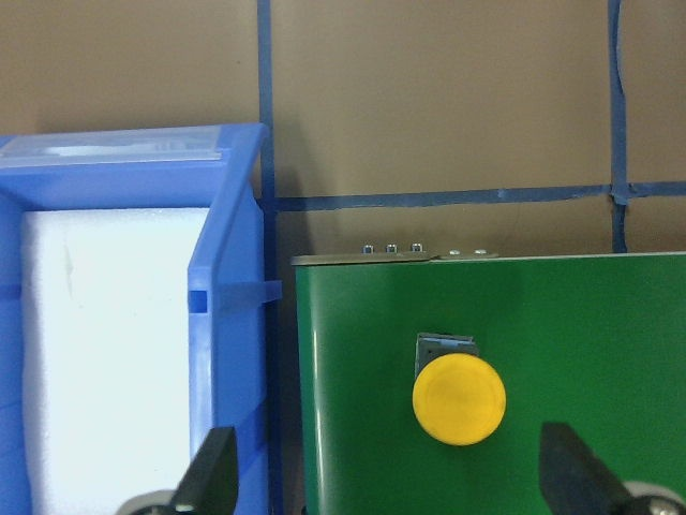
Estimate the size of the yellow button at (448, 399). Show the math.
True size ≈ 4.8 cm
Endpoints: (413, 399), (505, 399)
Size in the image = 505 - 413 = 92 px
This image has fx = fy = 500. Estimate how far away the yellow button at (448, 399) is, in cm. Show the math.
Distance from the camera = focal length × true size / size in the image = 500 × 4.8 / 92 = 26.1 cm
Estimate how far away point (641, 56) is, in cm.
33.6
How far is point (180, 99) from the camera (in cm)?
37.2
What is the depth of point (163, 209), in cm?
34.0
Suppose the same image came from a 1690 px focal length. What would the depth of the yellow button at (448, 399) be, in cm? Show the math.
Distance from the camera = focal length × true size / size in the image = 1690 × 4.8 / 92 = 88.2 cm
